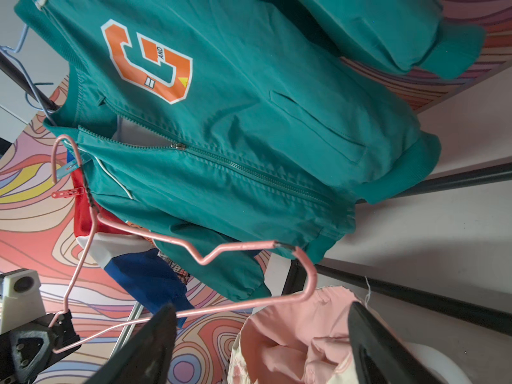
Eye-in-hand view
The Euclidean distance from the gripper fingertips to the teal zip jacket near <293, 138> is 21.3 centimetres.
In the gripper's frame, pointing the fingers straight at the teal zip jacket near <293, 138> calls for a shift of 3.6 centimetres right and 2.3 centimetres up.
